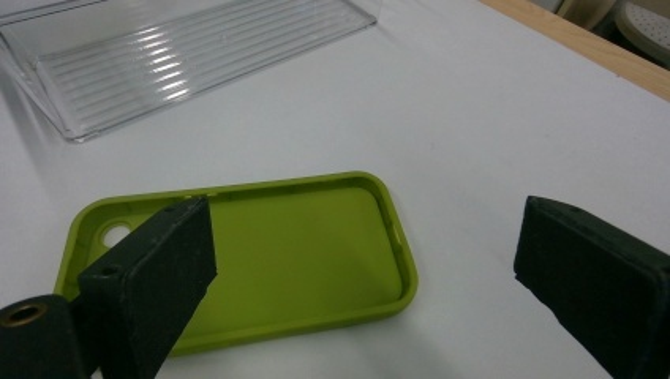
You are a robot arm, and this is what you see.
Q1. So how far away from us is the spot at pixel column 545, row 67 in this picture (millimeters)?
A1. ~279 mm

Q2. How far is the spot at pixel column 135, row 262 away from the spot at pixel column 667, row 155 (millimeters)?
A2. ~311 mm

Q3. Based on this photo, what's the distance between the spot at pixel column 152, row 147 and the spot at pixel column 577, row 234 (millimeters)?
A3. ~206 mm

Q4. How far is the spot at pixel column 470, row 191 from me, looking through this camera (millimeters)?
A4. ~200 mm

